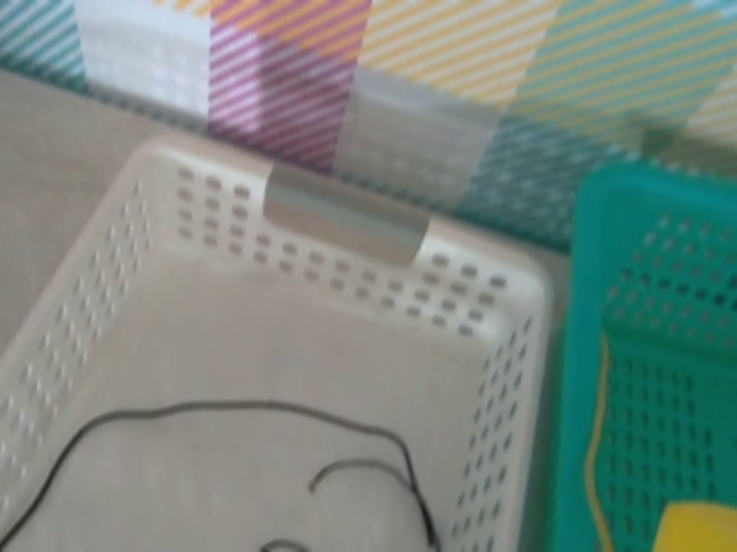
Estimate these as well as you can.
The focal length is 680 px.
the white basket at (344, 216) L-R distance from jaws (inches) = 0.7 right
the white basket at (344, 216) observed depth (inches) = 12.8
